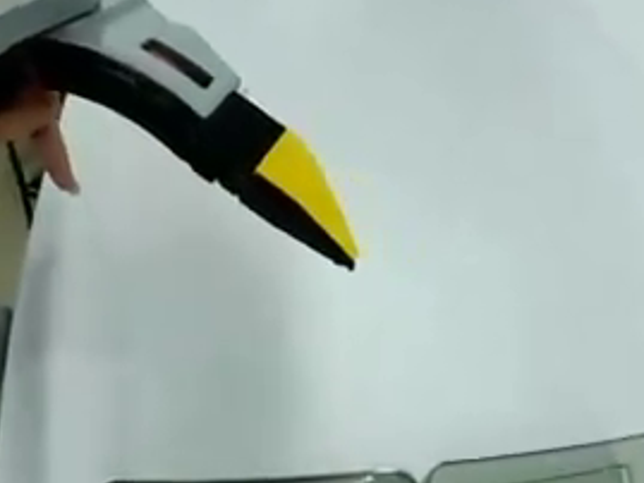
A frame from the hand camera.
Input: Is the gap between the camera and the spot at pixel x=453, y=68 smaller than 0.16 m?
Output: No.
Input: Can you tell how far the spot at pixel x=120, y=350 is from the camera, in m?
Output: The camera is 0.232 m from the spot at pixel x=120, y=350.
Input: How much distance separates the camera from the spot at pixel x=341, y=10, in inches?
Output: That's 15.9 in.
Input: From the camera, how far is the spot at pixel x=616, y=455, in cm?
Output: Depth: 17.7 cm.
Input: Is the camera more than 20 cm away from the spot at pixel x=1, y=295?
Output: Yes.
